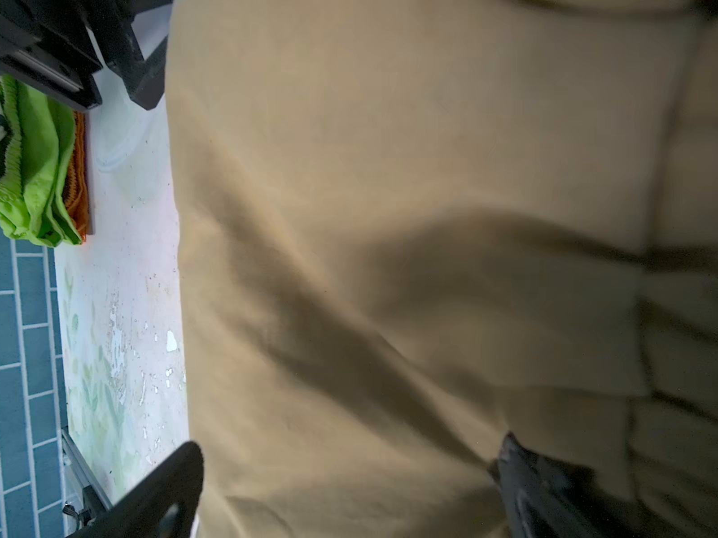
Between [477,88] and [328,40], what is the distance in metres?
0.044

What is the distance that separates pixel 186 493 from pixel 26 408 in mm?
753

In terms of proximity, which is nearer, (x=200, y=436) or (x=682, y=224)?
(x=682, y=224)

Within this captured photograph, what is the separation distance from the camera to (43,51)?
5.88 inches

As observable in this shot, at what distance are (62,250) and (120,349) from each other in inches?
11.52

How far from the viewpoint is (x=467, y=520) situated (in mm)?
99

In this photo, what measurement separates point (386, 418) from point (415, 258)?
56 mm

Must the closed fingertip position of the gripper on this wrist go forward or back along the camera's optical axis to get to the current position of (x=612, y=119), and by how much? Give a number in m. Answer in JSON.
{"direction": "back", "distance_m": 0.025}

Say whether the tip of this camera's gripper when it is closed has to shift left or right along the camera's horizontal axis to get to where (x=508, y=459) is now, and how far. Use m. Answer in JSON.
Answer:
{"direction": "right", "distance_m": 0.048}

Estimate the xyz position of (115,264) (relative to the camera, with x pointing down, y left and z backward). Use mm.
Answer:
(-5, 272, -324)

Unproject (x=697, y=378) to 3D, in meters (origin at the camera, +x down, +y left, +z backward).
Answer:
(0.022, -0.074, -0.069)

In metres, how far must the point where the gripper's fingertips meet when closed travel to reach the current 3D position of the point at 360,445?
0.025

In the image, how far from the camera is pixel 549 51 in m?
0.069

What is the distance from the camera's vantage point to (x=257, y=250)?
0.403 feet

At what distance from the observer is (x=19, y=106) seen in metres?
0.310

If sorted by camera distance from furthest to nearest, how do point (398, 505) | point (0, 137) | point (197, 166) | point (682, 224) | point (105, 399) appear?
point (105, 399), point (0, 137), point (197, 166), point (398, 505), point (682, 224)

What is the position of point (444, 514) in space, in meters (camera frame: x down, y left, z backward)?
(0.078, -0.029, -0.102)

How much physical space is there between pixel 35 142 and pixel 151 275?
8.79 inches

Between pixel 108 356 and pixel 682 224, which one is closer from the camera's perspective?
pixel 682 224

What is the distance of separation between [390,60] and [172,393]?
0.940 ft

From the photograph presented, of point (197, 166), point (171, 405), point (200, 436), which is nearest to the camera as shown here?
point (197, 166)

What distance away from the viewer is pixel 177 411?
0.248m

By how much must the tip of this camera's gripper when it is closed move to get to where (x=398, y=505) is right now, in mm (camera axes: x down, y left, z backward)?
(29, -20, -17)

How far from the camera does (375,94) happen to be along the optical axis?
85 millimetres

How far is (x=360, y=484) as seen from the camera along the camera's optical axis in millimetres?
117

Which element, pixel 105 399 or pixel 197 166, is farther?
pixel 105 399

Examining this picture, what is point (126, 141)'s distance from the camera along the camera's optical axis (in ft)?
0.933
